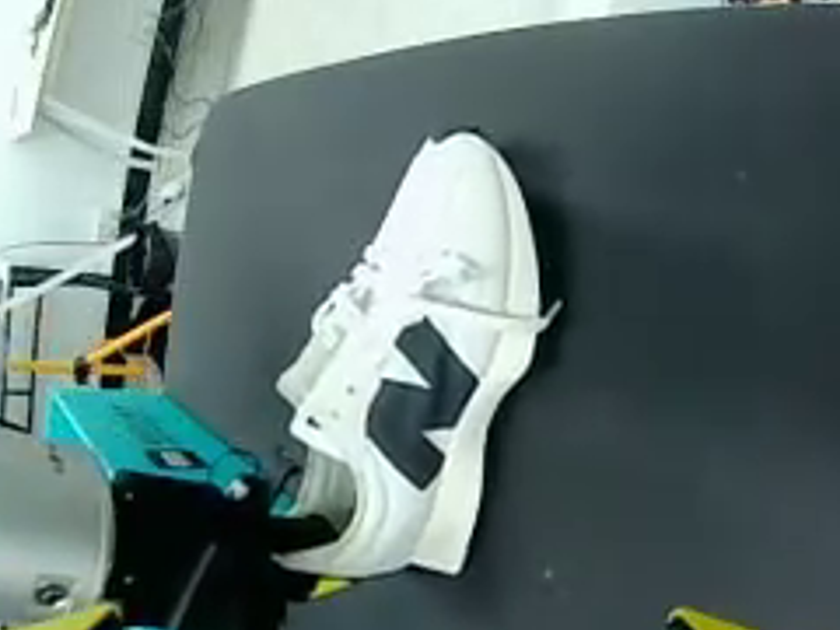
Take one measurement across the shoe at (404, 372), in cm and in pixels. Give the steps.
Physical size ≈ 27.6 cm
Opposite edges: (335, 576), (483, 145)
Size in pixels = sqrt((483 - 335)^2 + (576 - 145)^2) = 456 px
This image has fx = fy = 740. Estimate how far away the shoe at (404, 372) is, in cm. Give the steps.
Depth = focal length * physical size / size in pixels = 740 * 27.6 / 456 = 44.8 cm
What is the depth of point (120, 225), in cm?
328.5
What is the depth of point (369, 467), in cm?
42.5
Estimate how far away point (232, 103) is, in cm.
85.1
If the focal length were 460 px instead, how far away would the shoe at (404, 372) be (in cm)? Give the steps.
Depth = focal length * physical size / size in pixels = 460 * 27.6 / 456 = 27.8 cm
